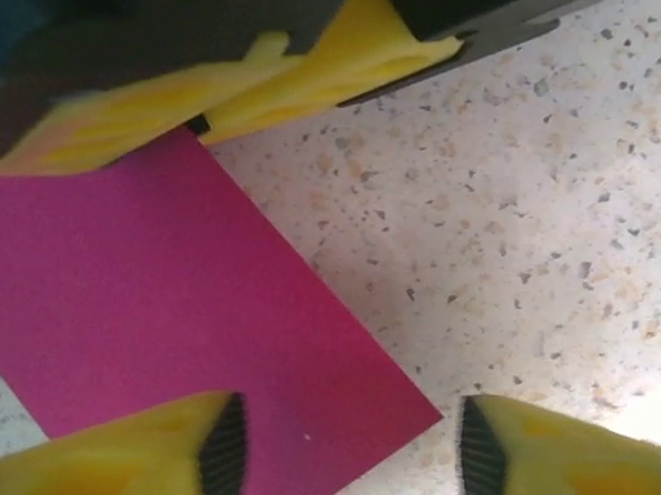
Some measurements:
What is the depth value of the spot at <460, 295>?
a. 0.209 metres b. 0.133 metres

b

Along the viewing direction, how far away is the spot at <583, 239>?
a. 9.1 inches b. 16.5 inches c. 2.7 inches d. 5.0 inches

d

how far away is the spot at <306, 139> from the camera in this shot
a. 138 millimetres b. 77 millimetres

a

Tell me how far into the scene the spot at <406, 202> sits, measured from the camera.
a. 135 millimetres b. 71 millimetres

a

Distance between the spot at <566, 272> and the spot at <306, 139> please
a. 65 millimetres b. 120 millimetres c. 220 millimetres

a

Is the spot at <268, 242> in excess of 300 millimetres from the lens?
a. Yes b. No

b

